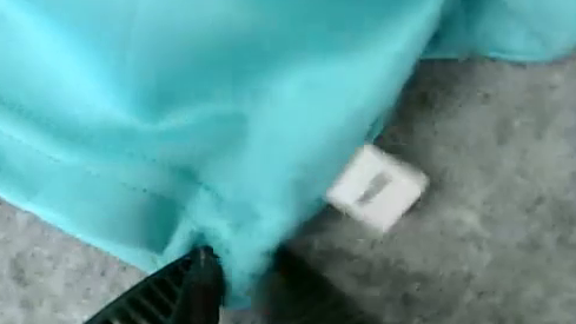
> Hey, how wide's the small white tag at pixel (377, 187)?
1.7 cm.
